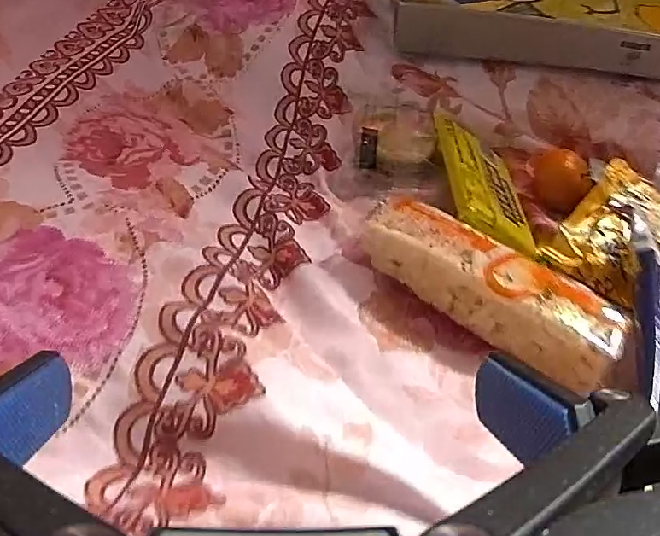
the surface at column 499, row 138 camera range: 39.2 cm.
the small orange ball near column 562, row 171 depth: 35.4 cm.
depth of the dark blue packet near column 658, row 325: 25.1 cm.
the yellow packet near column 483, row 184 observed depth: 32.7 cm.
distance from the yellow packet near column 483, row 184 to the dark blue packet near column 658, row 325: 12.1 cm.
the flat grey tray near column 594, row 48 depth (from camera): 38.6 cm.
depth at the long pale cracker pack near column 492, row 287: 26.3 cm.
